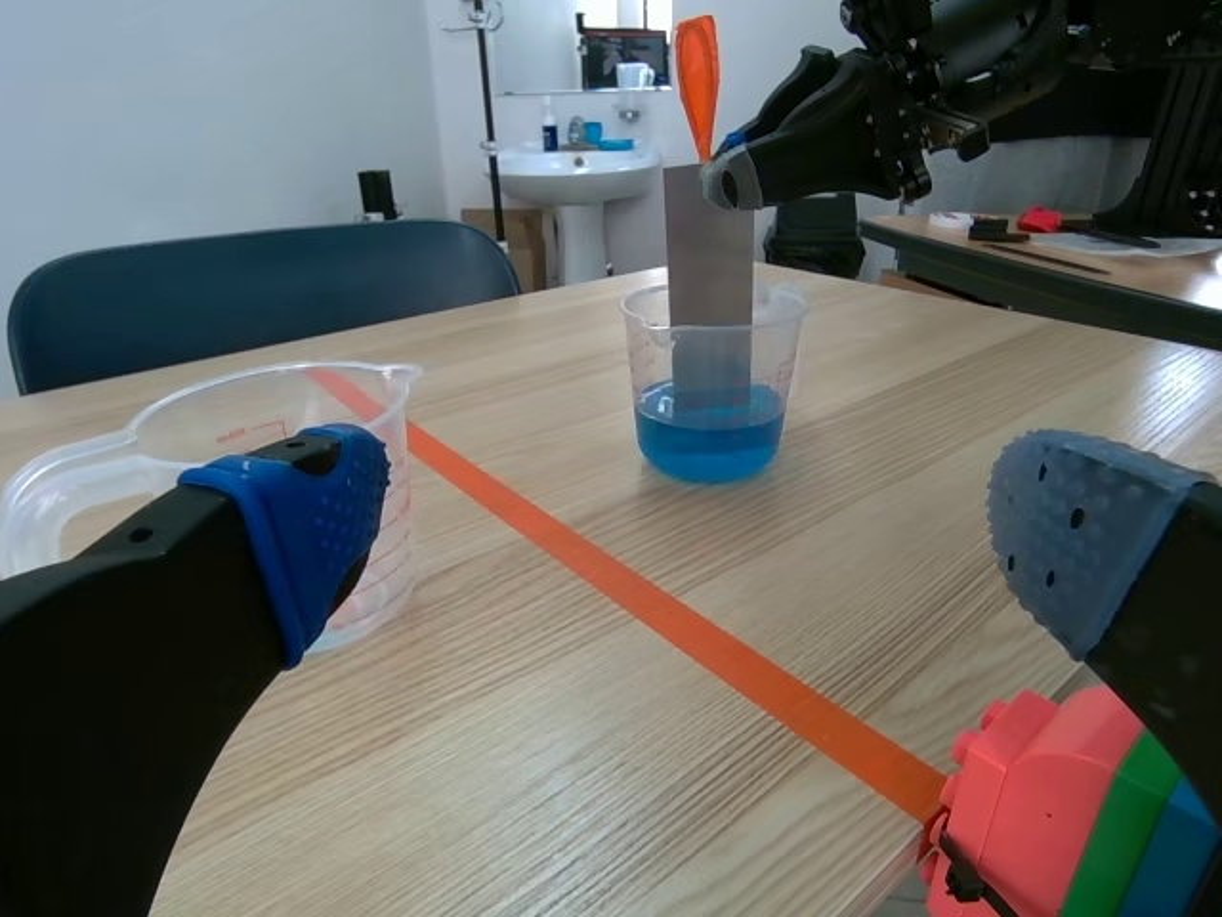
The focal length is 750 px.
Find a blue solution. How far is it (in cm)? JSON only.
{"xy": [718, 438], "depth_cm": 37.0}
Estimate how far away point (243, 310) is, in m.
0.678
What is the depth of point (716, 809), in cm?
21.2
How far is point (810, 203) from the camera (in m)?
2.500
